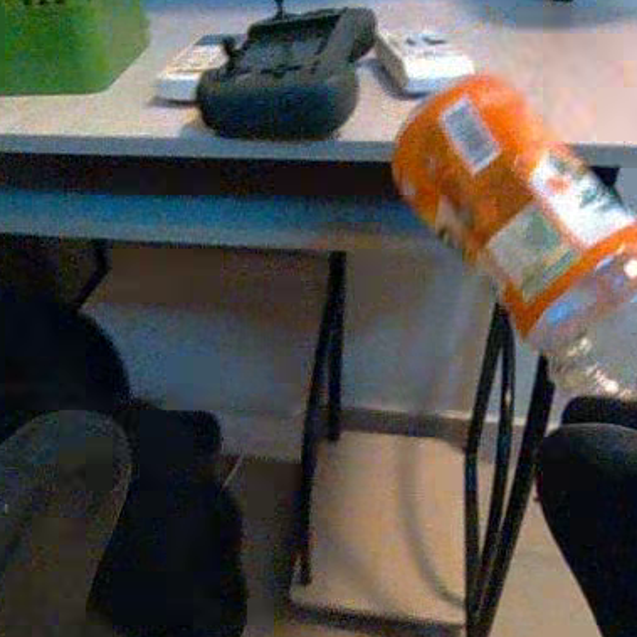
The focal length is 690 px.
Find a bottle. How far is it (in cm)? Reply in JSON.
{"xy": [594, 291], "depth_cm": 22.8}
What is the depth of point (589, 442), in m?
0.091
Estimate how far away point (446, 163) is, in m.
0.261
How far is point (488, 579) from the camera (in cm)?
73.1
